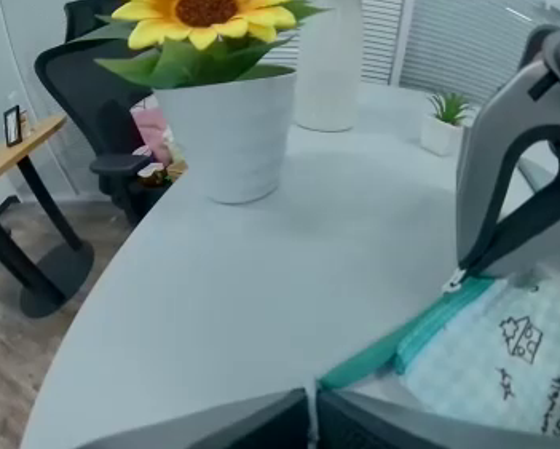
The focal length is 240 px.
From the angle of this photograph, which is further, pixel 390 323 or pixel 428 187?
pixel 428 187

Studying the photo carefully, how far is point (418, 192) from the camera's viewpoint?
217mm

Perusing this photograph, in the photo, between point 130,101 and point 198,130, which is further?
point 130,101

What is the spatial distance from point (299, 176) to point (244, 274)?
127 mm

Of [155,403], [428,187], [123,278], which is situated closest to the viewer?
[155,403]

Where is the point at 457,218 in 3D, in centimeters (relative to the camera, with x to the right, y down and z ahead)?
(9.5, -0.7, 11.1)

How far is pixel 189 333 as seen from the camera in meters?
0.12

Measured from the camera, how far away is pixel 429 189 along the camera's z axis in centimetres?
22.3

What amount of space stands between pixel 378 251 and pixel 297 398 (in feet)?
0.37

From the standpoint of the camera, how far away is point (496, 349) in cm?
7.8

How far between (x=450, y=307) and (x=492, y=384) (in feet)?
0.15

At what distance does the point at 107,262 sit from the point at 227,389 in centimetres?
148.3

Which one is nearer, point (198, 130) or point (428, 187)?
point (198, 130)

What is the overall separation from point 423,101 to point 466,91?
51.5cm

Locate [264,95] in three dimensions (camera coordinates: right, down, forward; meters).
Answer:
(-0.011, -0.082, 0.149)

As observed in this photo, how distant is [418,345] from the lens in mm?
88

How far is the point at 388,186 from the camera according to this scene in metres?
0.23

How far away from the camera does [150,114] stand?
0.86 metres

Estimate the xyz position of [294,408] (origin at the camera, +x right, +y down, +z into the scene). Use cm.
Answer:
(0.4, 7.3, 7.9)

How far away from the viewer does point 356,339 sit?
11.3 cm

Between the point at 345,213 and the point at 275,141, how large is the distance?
0.08 metres

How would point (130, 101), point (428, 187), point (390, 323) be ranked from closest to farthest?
point (390, 323) → point (428, 187) → point (130, 101)

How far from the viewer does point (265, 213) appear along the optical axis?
0.655 feet
